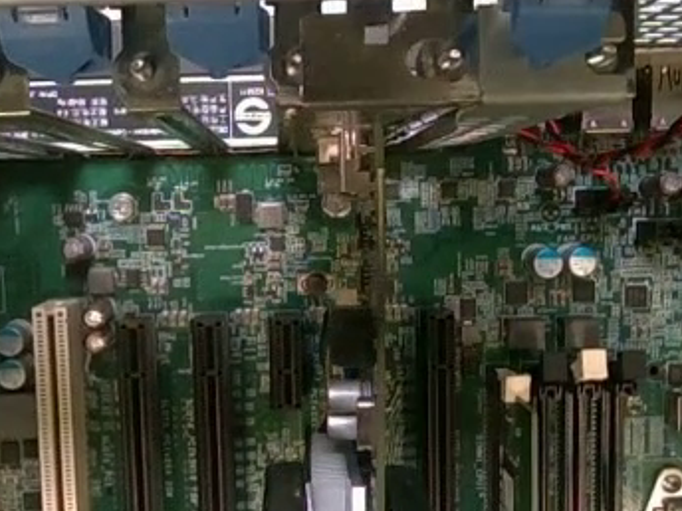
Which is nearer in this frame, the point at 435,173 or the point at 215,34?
the point at 215,34

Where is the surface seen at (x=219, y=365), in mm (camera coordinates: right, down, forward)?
(-33, 29, 206)

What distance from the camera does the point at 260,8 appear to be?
9.1 centimetres

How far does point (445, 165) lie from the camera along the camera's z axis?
217 mm

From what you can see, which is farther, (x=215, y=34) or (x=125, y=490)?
(x=125, y=490)

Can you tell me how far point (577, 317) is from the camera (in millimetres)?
220

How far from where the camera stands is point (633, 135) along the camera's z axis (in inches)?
8.31

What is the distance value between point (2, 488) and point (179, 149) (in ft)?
0.349

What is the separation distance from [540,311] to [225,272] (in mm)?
88

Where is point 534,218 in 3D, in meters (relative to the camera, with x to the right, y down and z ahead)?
(0.053, -0.010, 0.219)

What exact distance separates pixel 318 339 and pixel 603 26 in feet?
0.447

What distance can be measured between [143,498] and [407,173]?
0.115 m

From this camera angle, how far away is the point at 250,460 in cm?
21.8

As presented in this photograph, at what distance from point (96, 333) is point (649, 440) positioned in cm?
15.7

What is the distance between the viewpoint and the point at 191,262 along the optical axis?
0.213 meters

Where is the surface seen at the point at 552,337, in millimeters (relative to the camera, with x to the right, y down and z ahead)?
(58, 23, 222)

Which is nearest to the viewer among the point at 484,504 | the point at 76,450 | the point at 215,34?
the point at 215,34

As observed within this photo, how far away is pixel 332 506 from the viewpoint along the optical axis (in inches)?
5.08

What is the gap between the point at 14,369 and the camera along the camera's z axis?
0.671ft

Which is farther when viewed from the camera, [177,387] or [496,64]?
[177,387]

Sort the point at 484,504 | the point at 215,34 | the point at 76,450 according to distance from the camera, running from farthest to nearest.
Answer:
1. the point at 484,504
2. the point at 76,450
3. the point at 215,34

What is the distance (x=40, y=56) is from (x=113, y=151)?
11.3cm

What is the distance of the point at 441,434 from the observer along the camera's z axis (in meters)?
0.217
